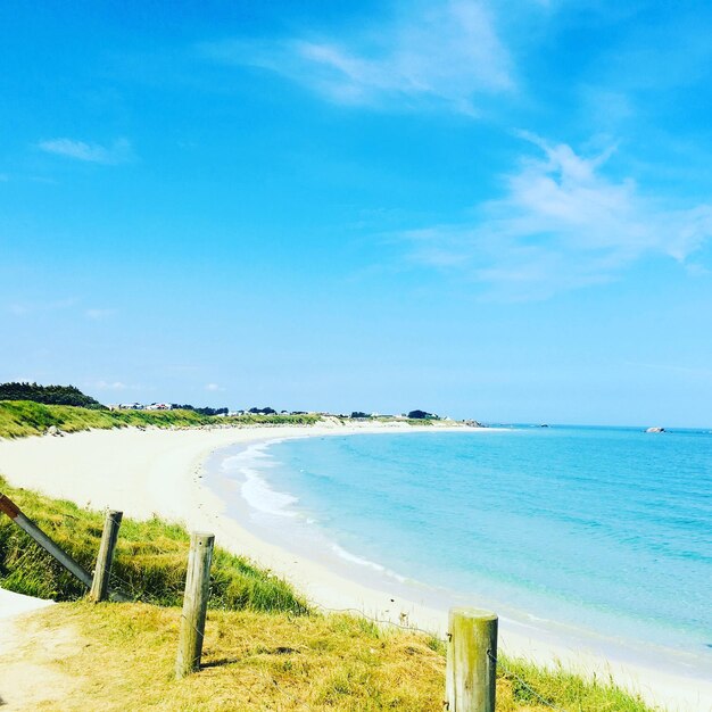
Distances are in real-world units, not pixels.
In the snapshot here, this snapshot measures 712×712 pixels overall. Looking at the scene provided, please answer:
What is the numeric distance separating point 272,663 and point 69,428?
48517mm

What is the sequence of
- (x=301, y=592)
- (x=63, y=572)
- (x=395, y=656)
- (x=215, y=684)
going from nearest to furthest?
(x=215, y=684), (x=395, y=656), (x=63, y=572), (x=301, y=592)

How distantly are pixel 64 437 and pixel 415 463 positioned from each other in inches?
1273

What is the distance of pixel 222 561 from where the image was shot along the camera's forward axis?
11.1 metres

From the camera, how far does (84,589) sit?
8242mm

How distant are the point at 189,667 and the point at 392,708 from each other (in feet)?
6.98

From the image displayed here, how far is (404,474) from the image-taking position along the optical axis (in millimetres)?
44719

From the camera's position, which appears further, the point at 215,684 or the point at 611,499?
the point at 611,499

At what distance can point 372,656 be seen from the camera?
22.0ft

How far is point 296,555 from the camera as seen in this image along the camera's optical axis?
17297mm

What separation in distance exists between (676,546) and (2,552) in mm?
23670

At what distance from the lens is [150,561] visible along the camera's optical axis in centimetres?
914

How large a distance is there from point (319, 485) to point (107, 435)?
29468 mm

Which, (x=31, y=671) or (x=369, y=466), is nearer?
(x=31, y=671)

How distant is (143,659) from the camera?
20.2ft

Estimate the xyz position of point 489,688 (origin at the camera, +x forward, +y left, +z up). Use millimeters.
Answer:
(3500, -851, -2119)

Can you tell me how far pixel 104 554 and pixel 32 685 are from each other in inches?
89.1

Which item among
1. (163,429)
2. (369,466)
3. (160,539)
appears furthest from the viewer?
(163,429)

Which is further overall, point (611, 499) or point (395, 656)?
point (611, 499)

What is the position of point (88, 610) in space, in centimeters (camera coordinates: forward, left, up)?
(744, 363, -344)

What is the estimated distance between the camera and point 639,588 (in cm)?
1653

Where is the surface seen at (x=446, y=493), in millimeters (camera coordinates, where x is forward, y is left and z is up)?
(34812, -5729, -8683)

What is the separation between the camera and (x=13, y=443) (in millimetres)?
34281
